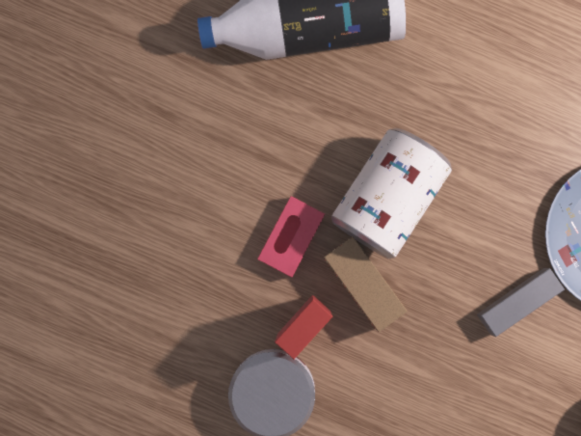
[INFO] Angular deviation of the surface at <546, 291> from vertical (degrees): 90
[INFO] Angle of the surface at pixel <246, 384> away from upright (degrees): 90
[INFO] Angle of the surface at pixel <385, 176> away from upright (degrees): 66
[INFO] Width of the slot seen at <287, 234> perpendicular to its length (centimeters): 1.5
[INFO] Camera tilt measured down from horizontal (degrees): 87
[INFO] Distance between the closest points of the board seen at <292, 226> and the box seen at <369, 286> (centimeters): 1.9
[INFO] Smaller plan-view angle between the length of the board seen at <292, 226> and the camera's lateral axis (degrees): 62
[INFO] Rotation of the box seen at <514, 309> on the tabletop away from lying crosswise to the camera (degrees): 34
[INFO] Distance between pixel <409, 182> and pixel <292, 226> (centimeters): 13.6
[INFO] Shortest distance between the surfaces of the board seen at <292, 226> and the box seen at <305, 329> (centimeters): 2.8
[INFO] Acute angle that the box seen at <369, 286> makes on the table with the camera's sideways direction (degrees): 54
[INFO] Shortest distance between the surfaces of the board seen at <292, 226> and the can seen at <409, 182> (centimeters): 1.0
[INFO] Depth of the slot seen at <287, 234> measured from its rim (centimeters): 1.5
